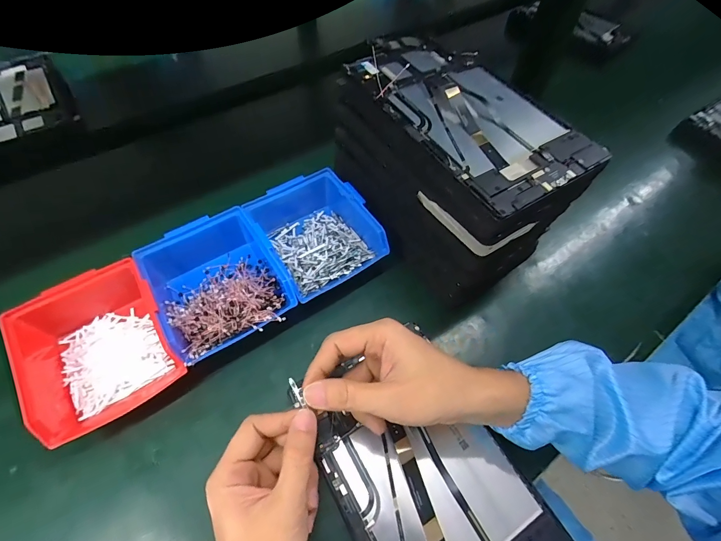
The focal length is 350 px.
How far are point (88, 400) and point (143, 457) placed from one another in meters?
0.077

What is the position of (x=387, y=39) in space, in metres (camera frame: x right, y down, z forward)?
(0.055, -0.469, 0.708)

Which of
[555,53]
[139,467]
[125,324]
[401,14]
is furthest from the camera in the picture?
[401,14]

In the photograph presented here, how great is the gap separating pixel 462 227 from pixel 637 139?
2.265 feet

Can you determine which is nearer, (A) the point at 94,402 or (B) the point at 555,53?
(A) the point at 94,402

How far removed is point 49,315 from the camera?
366 millimetres

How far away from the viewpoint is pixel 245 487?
0.237 m

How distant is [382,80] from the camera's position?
35.3 cm

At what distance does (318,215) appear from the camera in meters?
0.472

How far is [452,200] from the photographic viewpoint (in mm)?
308

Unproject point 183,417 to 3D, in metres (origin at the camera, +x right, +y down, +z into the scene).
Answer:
(-0.176, 0.147, 0.348)

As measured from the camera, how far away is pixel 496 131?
33.9cm

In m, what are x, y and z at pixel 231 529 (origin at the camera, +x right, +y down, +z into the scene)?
(-0.082, 0.165, 0.223)

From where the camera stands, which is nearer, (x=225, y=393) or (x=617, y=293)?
(x=225, y=393)

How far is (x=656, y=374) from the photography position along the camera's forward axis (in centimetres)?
31.0

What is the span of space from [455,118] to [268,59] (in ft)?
3.137

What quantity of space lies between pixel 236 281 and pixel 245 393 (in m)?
0.124

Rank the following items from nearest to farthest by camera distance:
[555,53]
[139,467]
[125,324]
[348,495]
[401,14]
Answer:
[348,495] → [139,467] → [125,324] → [555,53] → [401,14]

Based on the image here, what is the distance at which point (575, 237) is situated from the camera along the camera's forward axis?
18.96 inches

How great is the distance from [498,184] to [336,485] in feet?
0.945

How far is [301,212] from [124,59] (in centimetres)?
92.0

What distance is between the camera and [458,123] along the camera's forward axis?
0.332 meters

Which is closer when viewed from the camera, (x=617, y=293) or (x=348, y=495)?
(x=348, y=495)
